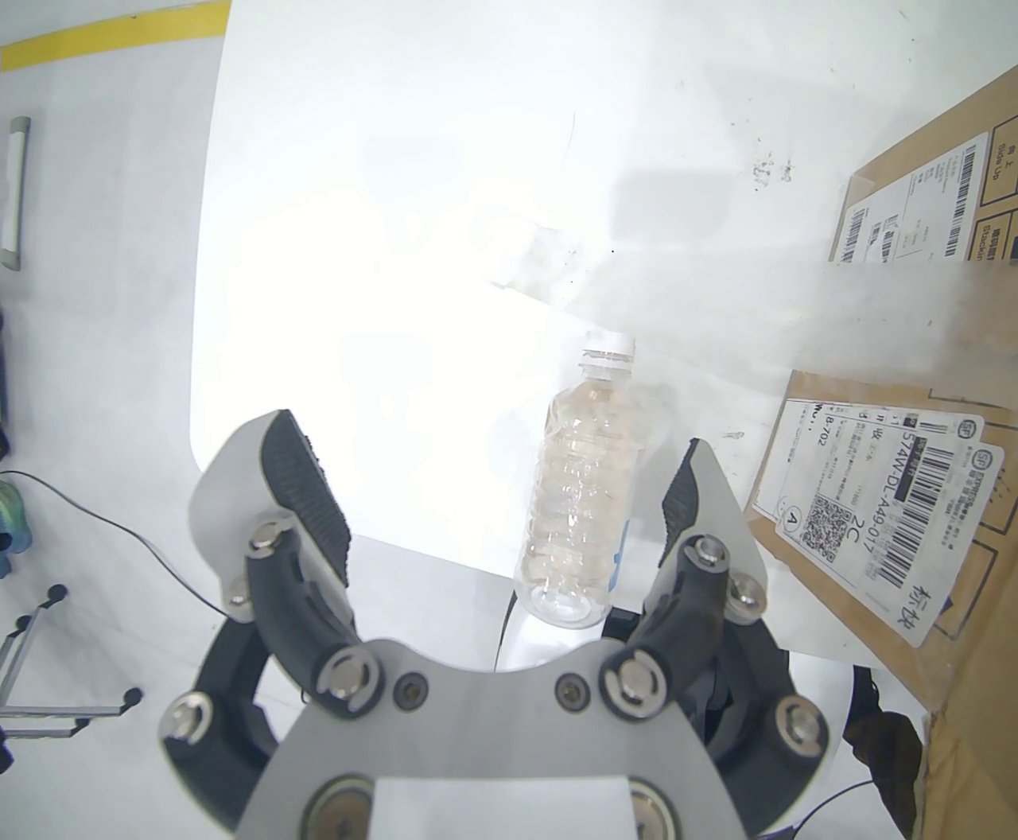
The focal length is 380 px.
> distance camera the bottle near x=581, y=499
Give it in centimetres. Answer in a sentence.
Along the camera's viewing axis, the bottle near x=581, y=499 is 22.2 centimetres out.
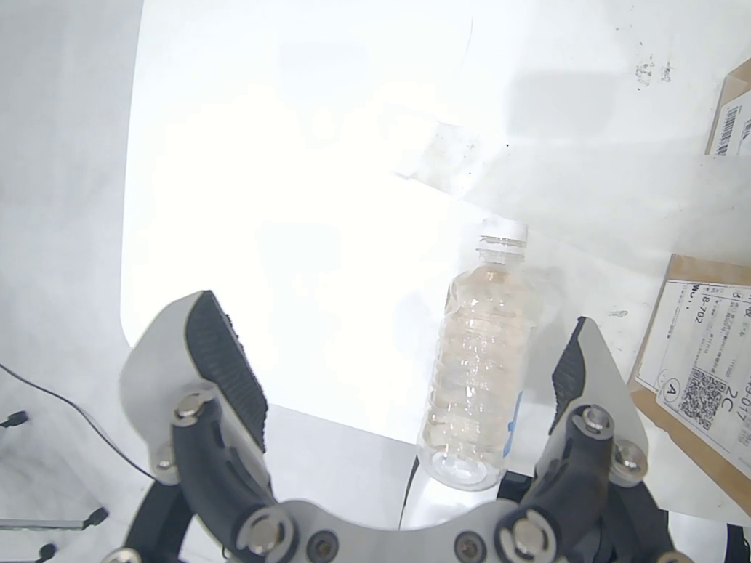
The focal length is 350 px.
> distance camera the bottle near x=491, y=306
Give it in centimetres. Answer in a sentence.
Along the camera's viewing axis, the bottle near x=491, y=306 is 21.5 centimetres out.
